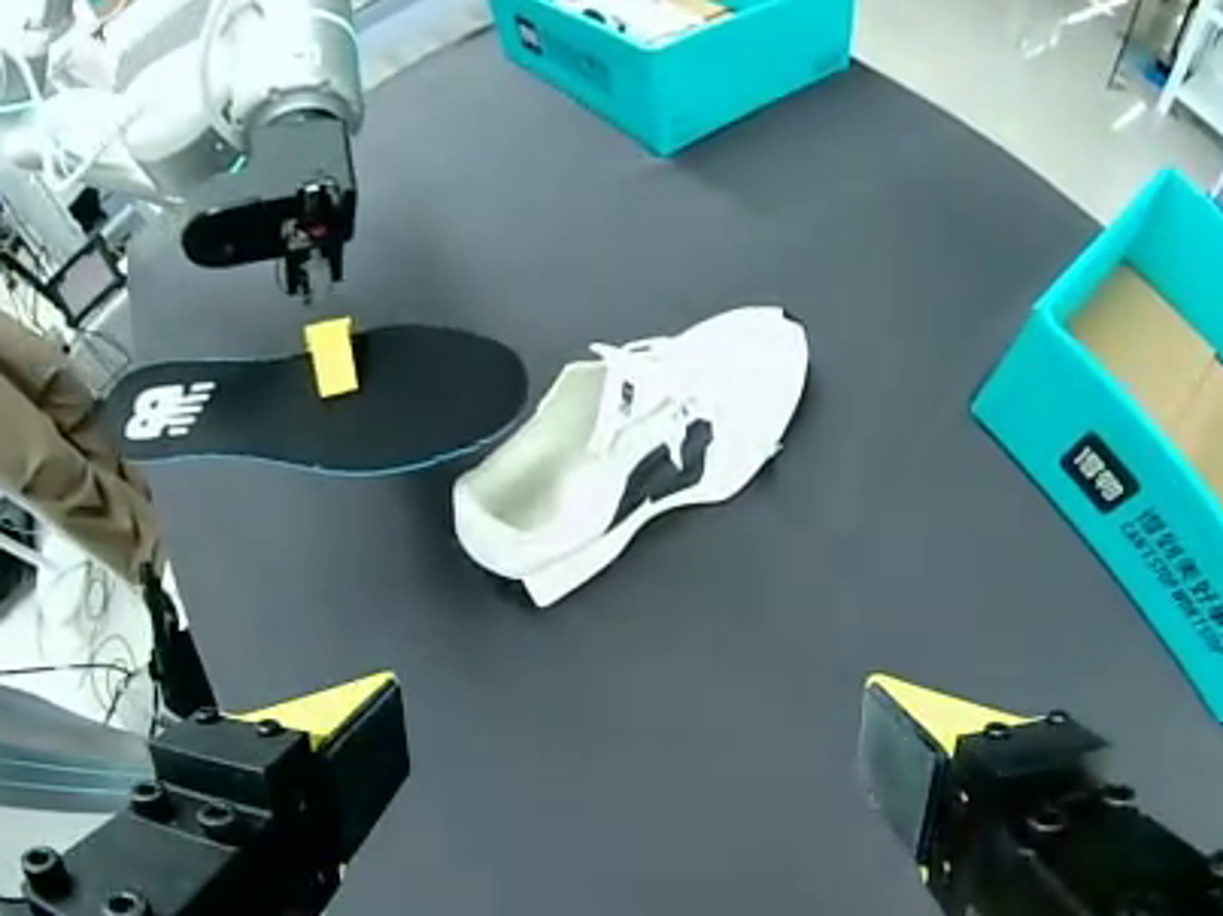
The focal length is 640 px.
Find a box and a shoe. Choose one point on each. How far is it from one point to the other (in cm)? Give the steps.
Box: pixel (781, 40), depth ≈ 57.1 cm
Shoe: pixel (653, 429), depth ≈ 39.6 cm
Difference across the image ≈ 45.5 cm
Depth difference = 57.1 − 39.6 = 17.5 cm
Straight-line distance = √(difference across the image² + depth difference²) = √(45.5² + 17.5²) = 48.7 cm
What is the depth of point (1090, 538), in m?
0.40
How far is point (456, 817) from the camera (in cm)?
39.3
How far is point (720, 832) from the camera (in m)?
0.37
